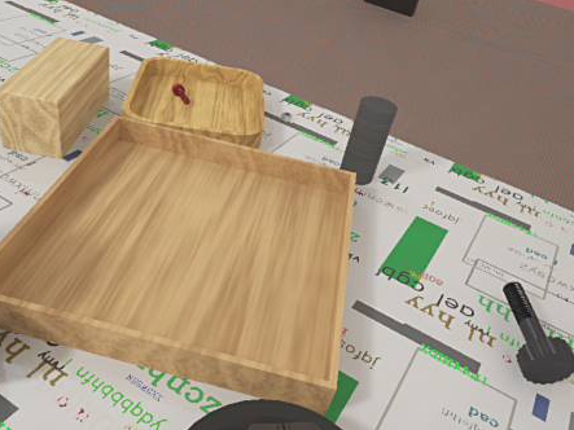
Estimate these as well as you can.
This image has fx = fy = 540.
Prompt: Could you tell me how far apart pixel (364, 329) and the bolt at (539, 350) really are?
Response: roughly 94 mm

Prompt: Does the cylinder at (368, 137) appear closer to the camera than the tray at (184, 263) in this picture?
Response: no

Prompt: Is pixel (40, 364) nearer to the point the photo was taken from than the bolt at (539, 350)?
Response: yes

Prompt: does the camera sit more than 200 mm from the block at (53, 97)
Response: yes

